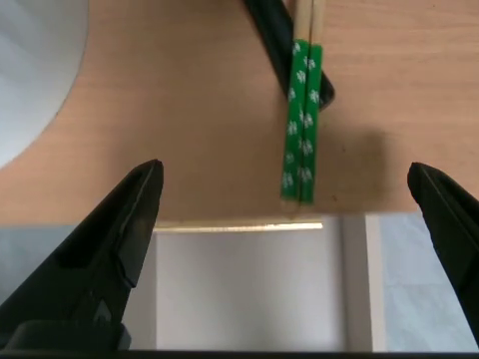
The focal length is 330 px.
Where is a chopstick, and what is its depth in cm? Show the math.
Position in the image: (310, 24)
Edges: (289, 100), (319, 102)
Apparent size = √((319 − 289)² + (102 − 100)²) = 30 px
Actual size ≈ 1.4 cm
Depth = focal length × actual size / apparent size = 330 × 1.4 / 30 = 15.4 cm
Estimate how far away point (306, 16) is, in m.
0.153
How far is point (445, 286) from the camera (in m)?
0.878
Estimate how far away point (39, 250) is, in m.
0.867
